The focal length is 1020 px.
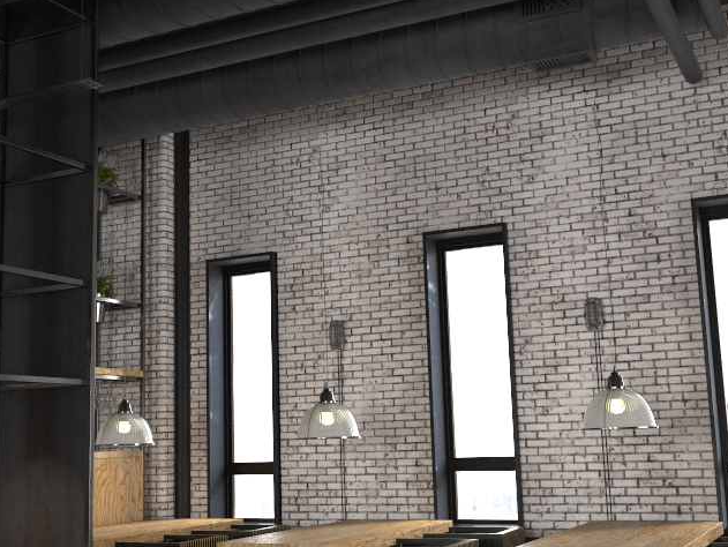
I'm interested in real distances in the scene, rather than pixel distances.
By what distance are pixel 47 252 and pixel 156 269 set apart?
380cm

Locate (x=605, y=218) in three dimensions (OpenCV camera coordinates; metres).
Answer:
(2.08, -0.47, 8.88)

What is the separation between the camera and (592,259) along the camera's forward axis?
8884mm

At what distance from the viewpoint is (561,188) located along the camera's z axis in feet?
29.8

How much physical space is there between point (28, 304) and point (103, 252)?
4.18m

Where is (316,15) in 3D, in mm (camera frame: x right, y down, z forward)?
(-348, -1895, 7503)

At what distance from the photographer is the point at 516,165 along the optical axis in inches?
366

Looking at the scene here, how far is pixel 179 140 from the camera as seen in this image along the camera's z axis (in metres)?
10.9

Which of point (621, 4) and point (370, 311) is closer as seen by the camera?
point (621, 4)

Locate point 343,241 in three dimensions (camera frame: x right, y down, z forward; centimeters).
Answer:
(-20, -31, 995)

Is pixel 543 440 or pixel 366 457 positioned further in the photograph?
pixel 366 457

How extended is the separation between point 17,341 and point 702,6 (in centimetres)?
513

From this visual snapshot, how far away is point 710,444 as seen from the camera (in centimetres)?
826

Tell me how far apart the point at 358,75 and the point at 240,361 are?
12.0ft

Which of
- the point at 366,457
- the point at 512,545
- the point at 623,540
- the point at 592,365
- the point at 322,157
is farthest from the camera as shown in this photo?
the point at 322,157

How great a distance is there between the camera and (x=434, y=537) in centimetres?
796

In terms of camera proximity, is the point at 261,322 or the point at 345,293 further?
the point at 261,322

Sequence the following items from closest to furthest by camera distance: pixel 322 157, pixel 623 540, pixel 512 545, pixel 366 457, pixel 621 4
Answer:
pixel 623 540 < pixel 621 4 < pixel 512 545 < pixel 366 457 < pixel 322 157

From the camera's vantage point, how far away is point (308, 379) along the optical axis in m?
9.92

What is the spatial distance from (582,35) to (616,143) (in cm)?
162

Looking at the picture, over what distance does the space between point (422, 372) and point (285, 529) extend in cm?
188

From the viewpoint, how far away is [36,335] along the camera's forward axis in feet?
21.9

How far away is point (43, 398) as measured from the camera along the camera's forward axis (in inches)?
259
